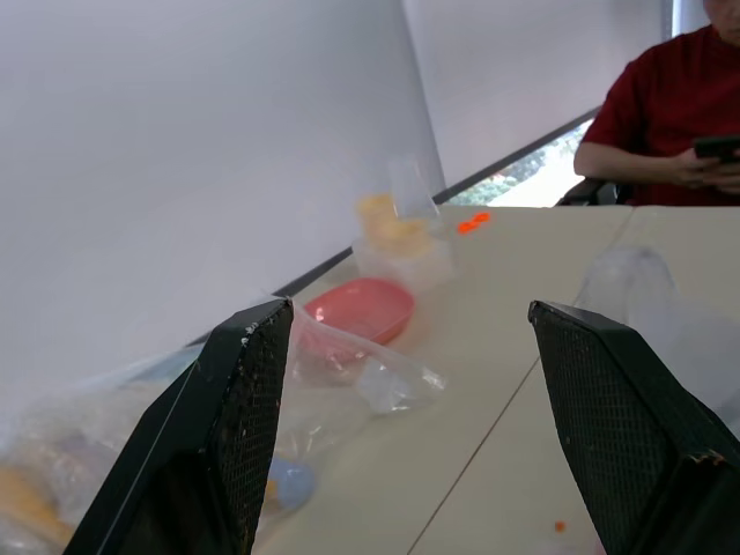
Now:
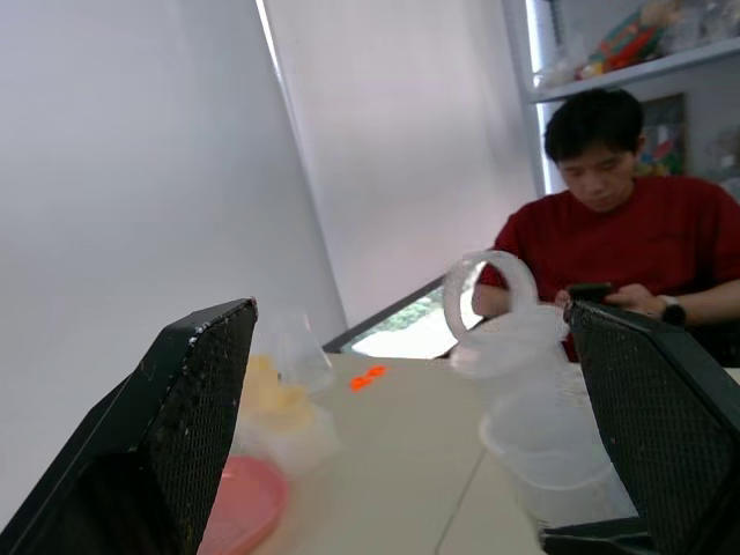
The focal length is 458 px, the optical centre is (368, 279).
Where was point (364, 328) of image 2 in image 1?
[466, 186]
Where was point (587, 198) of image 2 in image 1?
[733, 27]
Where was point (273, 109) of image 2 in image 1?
out of view
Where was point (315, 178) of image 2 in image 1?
[416, 29]
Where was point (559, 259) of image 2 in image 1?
[682, 110]
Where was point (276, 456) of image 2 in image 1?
[401, 275]
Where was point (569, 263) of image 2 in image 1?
[694, 113]
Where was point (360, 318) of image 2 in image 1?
[459, 179]
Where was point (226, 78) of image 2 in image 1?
out of view
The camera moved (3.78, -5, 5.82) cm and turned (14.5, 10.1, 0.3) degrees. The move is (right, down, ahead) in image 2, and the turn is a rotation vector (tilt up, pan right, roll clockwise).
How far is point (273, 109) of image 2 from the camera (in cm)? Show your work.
Match in image 1: out of view, so can't triangulate
Depth by eye ≈ 92.1 cm
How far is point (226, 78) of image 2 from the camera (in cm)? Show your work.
Match in image 1: out of view, so can't triangulate
Depth by eye ≈ 83.8 cm
